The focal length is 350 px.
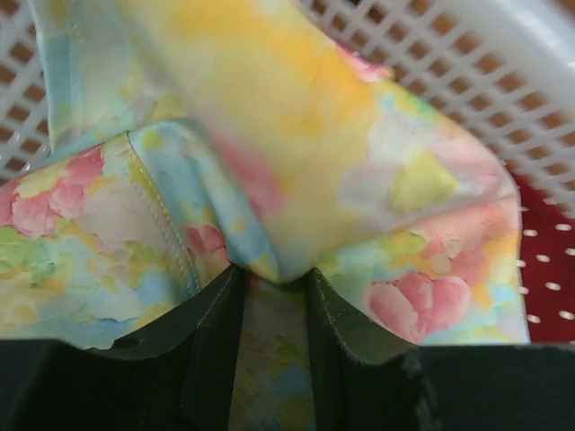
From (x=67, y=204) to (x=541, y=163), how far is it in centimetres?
18.5

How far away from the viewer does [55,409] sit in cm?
3.4

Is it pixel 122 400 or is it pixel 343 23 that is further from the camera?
pixel 343 23

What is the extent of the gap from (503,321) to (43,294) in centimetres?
16.5

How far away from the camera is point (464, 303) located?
12.6 centimetres

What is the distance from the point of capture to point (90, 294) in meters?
0.125

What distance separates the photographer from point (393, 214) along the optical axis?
13.0 centimetres

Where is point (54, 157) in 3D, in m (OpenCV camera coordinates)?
(-0.099, -0.025, 0.143)

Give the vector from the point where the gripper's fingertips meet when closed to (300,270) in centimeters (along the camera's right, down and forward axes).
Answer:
(1.1, -0.5, -1.5)

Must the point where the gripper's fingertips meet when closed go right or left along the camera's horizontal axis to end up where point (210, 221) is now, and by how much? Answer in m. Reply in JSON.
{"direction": "left", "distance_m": 0.023}

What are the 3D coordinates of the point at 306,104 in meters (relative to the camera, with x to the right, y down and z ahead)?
(0.005, -0.041, 0.125)

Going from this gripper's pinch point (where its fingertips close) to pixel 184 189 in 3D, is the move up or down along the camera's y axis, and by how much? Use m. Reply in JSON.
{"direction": "up", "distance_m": 0.035}

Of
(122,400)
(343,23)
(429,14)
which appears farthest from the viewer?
(343,23)

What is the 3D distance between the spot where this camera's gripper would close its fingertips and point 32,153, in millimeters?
119

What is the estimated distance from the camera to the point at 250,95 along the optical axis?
125 mm

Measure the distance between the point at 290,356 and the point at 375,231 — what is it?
0.058 m

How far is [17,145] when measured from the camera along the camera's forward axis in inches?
5.73

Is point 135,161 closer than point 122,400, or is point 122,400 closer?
point 122,400

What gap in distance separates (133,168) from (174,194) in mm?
19

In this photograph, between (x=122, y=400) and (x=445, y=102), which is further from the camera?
(x=445, y=102)

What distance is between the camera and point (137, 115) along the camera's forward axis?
0.142 m

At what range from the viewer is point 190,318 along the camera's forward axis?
3.54 inches

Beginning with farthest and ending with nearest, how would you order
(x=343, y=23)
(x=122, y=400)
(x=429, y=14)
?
(x=343, y=23) → (x=429, y=14) → (x=122, y=400)

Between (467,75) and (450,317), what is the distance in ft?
0.285

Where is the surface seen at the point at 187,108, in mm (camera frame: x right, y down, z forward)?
(-40, -42, 133)

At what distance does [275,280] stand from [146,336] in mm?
59

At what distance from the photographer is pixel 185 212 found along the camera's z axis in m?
0.134
